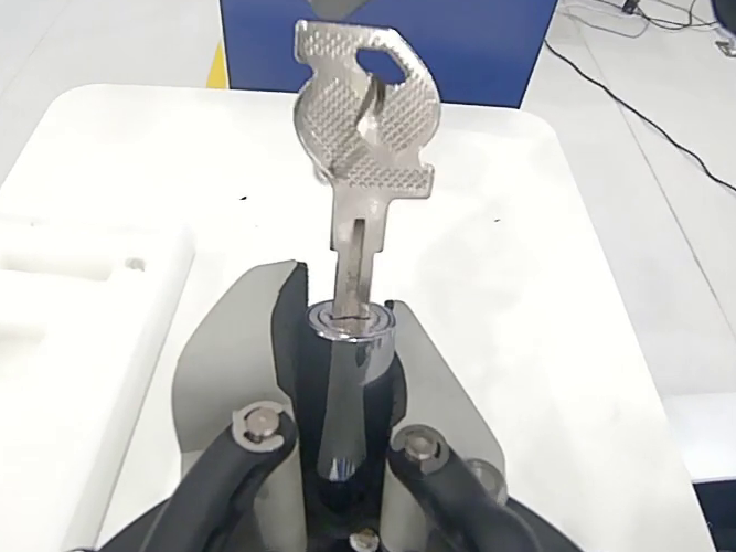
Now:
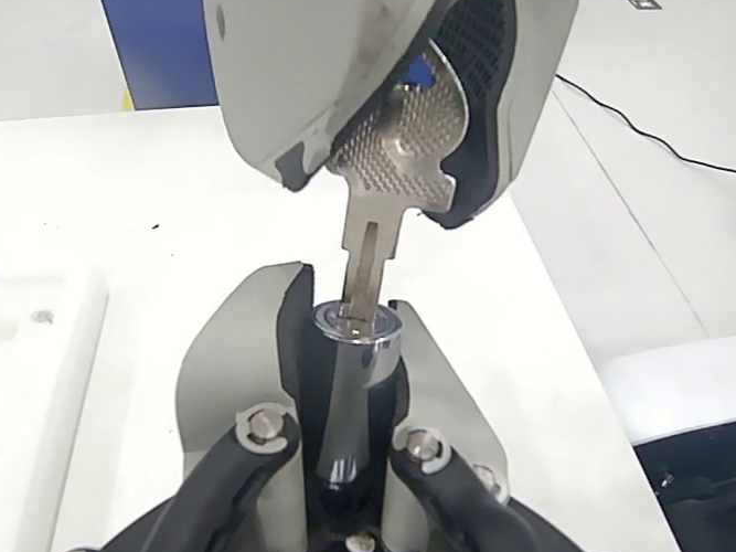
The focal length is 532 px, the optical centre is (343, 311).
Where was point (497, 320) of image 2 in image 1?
[563, 332]
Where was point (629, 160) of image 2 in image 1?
[700, 206]
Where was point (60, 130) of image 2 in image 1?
[162, 99]
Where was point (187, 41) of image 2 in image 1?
[290, 30]
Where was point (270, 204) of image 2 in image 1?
hidden
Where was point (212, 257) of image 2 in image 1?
[293, 234]
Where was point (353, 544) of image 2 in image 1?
moved
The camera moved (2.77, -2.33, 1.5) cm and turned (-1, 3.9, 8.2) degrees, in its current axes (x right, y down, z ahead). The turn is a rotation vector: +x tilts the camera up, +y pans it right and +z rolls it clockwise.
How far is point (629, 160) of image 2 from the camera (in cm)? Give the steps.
Match in image 1: (700, 206)
Lens distortion: too large to triangulate
Depth ≈ 156.0 cm
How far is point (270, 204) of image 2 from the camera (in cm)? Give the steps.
Match in image 1: hidden, so can't triangulate
Depth ≈ 52.5 cm
